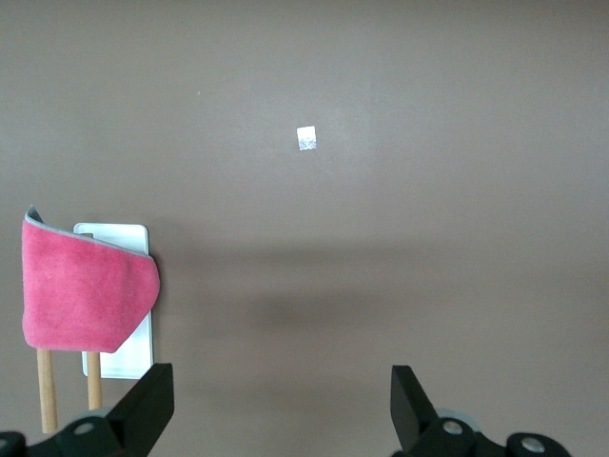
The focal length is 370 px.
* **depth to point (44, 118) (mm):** 521
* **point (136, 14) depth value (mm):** 498
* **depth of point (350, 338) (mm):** 555
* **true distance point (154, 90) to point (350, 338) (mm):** 455
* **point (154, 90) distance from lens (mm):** 512
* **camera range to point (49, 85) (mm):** 514
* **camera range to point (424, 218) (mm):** 527
